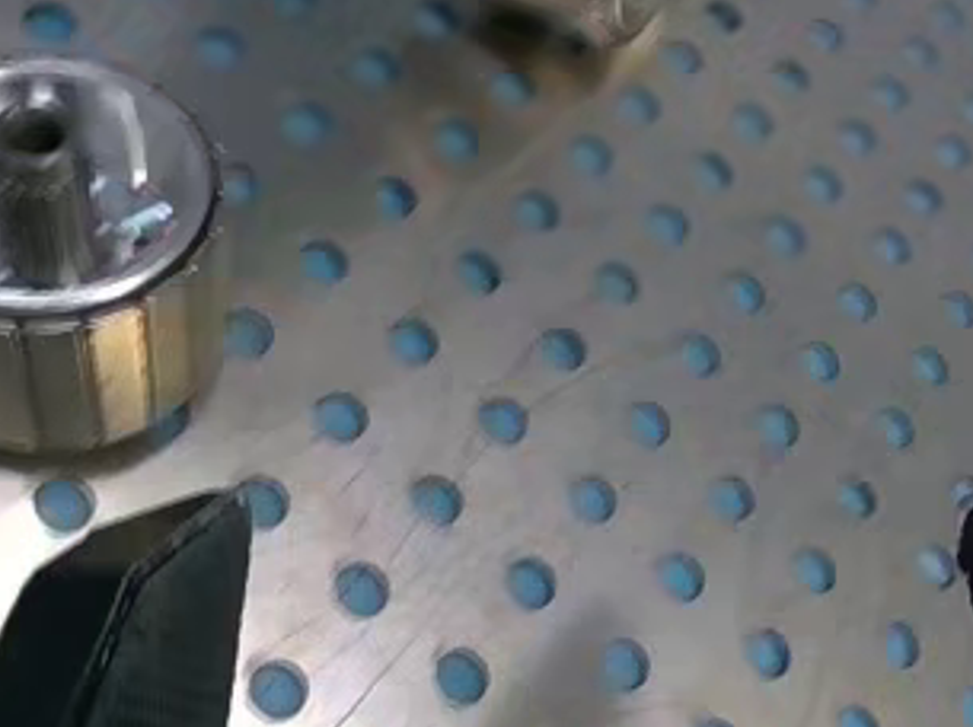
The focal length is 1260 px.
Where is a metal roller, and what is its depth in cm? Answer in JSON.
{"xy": [27, 208], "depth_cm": 11.8}
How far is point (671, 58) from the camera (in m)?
0.201
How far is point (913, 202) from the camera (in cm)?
21.3
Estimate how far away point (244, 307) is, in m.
0.152
